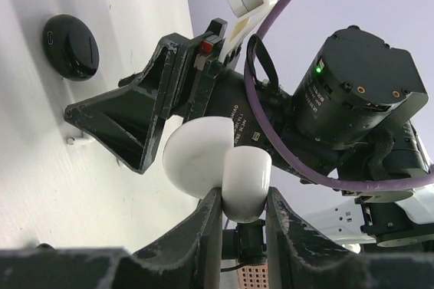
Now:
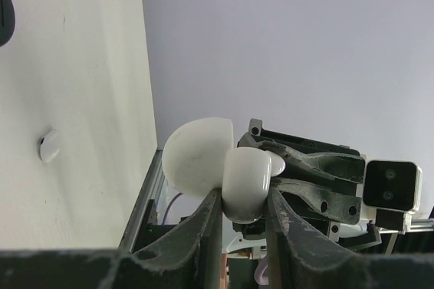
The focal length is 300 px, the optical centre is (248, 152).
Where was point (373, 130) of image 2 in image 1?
[429, 128]
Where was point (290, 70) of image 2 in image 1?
hidden
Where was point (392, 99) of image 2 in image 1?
out of view
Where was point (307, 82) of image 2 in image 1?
hidden
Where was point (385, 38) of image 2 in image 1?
[432, 32]
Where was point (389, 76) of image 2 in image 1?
out of view
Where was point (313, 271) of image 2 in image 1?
on the gripper
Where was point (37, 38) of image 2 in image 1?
[113, 70]
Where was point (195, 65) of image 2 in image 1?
hidden
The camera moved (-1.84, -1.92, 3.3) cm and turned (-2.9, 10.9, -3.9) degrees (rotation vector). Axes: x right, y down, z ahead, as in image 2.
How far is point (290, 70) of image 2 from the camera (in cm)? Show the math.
Same point in image 1: hidden, so can't triangulate
Depth ≈ 76.2 cm
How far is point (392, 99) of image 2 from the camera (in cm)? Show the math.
Same point in image 1: out of view, so can't triangulate
Depth ≈ 82.1 cm
